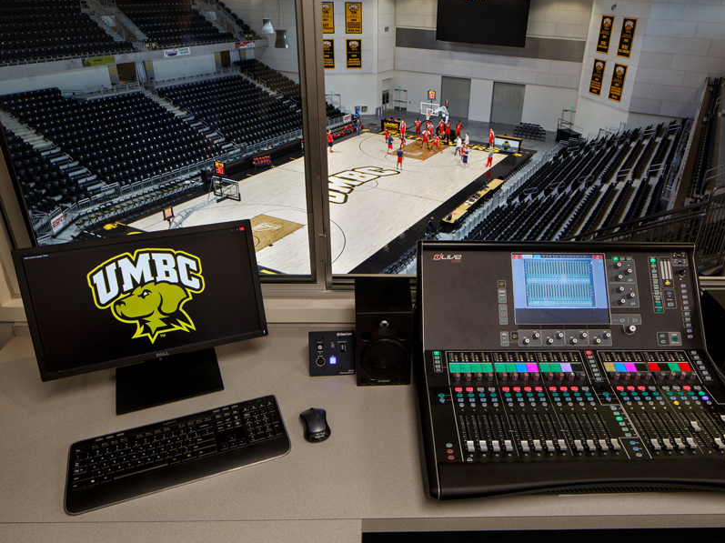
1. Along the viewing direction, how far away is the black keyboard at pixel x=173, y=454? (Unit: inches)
That's 46.8 inches.
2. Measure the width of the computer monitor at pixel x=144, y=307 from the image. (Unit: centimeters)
Something like 48.7 centimeters.
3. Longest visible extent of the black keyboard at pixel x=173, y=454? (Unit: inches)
Approximately 16.7 inches.
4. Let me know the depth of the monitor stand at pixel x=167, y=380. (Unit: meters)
The depth is 1.382 meters.
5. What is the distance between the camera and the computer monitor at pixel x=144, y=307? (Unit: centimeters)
Looks like 132.1 centimeters.
